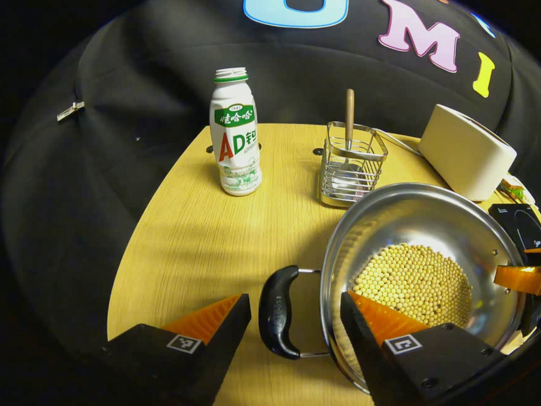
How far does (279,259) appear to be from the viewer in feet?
0.706

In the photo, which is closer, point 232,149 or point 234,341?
point 234,341

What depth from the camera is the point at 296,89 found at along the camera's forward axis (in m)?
0.490

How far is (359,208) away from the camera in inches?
7.03

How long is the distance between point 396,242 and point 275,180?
0.208 meters

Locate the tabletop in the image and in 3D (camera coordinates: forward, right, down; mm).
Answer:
(209, 227), at (248, -79, 35)

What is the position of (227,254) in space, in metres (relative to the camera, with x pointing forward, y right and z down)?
(0.220, -0.050, 0.065)

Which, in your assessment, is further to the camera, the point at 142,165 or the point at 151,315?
the point at 142,165

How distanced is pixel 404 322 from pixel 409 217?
17.5 cm

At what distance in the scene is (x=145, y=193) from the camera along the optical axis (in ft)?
1.874

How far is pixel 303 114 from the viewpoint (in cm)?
56.1

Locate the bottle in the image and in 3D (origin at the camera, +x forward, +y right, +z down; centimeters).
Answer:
(235, 134), at (21.4, -4.2, -8.7)

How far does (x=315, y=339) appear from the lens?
14.5cm

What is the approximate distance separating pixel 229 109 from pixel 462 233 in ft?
1.140

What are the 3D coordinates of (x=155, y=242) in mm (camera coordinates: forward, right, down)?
(226, -152, 56)

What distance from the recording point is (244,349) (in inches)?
5.43

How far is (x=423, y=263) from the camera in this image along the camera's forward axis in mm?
187

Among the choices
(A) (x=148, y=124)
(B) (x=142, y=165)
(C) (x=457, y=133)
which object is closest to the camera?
(C) (x=457, y=133)

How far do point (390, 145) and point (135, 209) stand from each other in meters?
0.772
